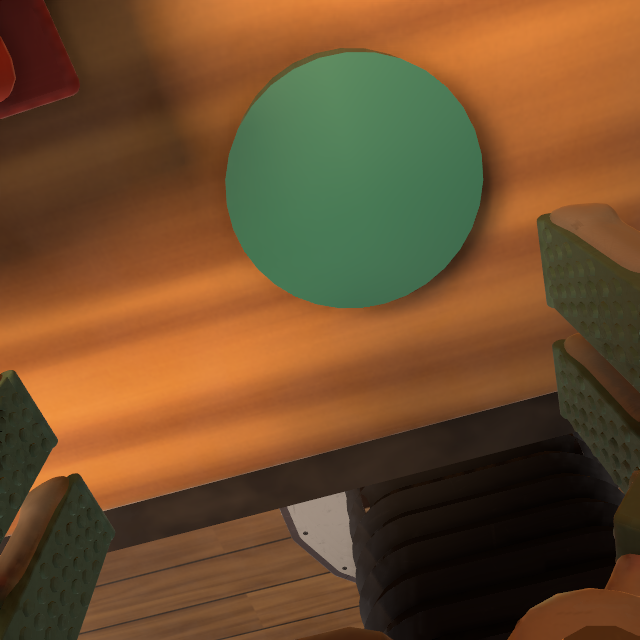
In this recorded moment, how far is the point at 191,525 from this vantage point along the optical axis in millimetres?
412

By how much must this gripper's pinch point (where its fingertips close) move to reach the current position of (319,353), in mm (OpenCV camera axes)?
(4, 1, 163)

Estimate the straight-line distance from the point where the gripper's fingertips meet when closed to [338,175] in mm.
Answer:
119

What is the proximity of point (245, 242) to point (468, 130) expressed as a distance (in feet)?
0.313

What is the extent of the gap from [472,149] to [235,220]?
0.095 m

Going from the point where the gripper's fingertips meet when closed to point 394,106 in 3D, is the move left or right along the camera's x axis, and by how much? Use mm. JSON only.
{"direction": "right", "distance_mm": 31}

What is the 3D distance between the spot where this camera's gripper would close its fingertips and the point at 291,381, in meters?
0.170

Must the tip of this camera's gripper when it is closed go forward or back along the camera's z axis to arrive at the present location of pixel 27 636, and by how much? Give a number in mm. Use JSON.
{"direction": "back", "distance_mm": 26}

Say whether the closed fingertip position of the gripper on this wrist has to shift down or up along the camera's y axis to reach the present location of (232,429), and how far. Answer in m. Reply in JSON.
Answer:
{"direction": "down", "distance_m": 0.041}

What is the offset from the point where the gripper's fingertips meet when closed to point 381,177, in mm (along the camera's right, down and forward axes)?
(28, -71, 96)

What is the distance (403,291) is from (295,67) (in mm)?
98

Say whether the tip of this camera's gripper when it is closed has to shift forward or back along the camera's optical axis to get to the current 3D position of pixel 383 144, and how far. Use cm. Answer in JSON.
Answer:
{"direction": "forward", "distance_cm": 9.1}

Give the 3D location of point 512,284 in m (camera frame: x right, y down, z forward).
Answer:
(0.091, -0.017, 0.286)

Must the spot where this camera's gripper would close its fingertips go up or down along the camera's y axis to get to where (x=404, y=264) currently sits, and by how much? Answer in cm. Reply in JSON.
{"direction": "up", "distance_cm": 3.9}

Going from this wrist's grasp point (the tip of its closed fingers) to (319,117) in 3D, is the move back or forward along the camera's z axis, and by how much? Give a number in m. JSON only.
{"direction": "forward", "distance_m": 0.085}

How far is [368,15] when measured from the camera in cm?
23.1

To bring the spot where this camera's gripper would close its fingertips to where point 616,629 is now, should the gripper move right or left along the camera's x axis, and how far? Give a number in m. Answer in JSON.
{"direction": "right", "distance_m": 0.027}

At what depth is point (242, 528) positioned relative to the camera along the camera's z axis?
1.362m

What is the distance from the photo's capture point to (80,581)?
0.429 ft

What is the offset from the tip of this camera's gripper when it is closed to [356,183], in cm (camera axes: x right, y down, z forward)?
(1.8, -6.9, 9.7)
